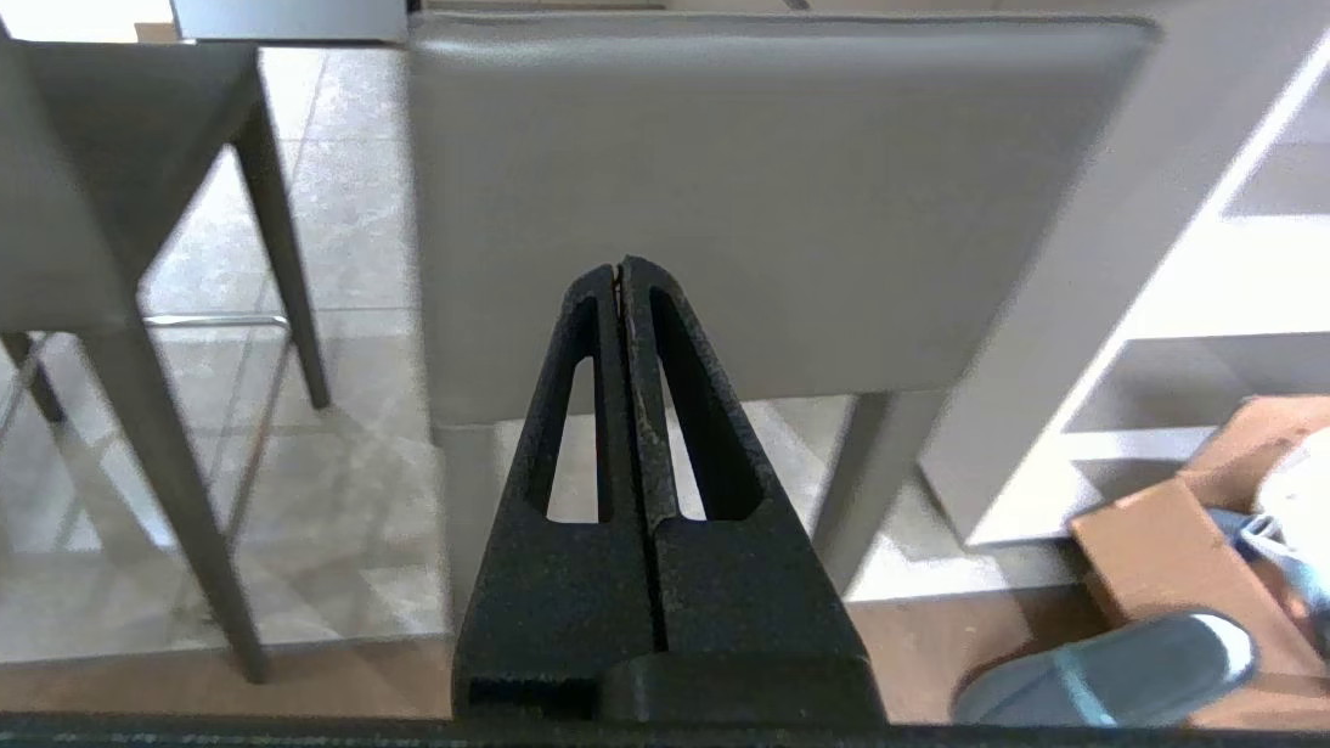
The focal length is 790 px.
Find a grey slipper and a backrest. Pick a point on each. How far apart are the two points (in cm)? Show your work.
Grey slipper: at (1138, 676), depth ≈ 80.2 cm
Backrest: at (829, 162), depth ≈ 40.8 cm
Difference in the image plane ≈ 64.5 cm
Depth difference = 80.2 - 40.8 = 39.4 cm
Straight-line distance = sqrt(difference in the image plane^2 + depth difference^2) = sqrt(64.5^2 + 39.4^2) = 75.6 cm
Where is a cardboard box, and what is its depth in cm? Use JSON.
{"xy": [1170, 567], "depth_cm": 85.5}
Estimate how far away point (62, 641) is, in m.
0.920
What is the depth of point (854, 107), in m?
0.388
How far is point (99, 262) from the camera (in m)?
0.528
